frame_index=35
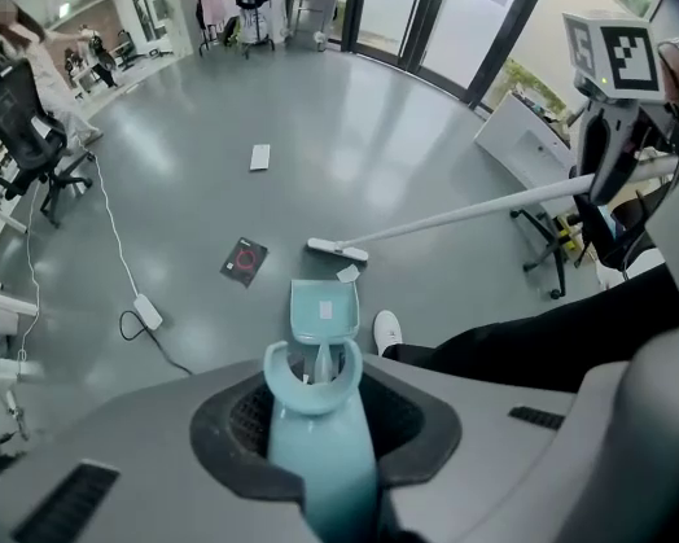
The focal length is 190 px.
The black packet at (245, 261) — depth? 0.748 metres
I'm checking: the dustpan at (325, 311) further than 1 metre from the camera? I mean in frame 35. nope
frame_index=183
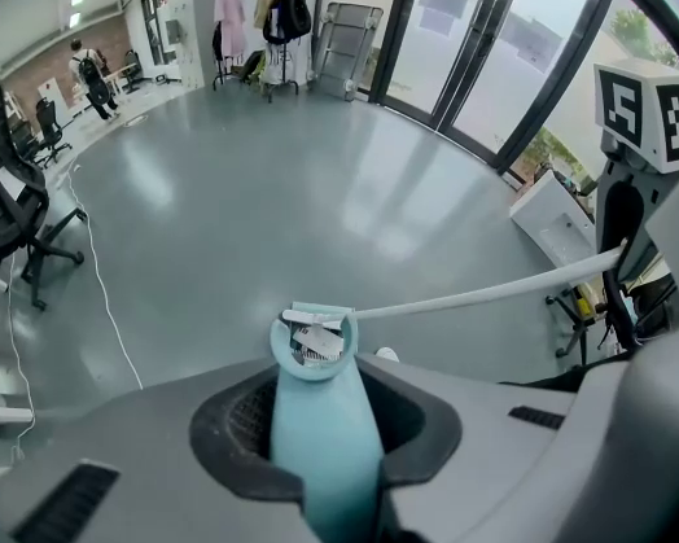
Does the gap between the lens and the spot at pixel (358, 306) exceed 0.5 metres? yep
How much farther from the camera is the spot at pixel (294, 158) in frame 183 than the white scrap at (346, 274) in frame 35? 0.329 metres
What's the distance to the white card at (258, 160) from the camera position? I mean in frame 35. 0.902 metres
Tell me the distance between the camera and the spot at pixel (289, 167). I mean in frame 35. 0.919 metres
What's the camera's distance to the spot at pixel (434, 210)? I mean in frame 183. 1.167 metres
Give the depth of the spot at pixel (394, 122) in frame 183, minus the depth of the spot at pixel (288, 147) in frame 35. 0.755 metres
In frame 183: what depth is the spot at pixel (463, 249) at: 1.074 metres
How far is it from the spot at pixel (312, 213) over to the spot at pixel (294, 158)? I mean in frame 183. 0.488 metres
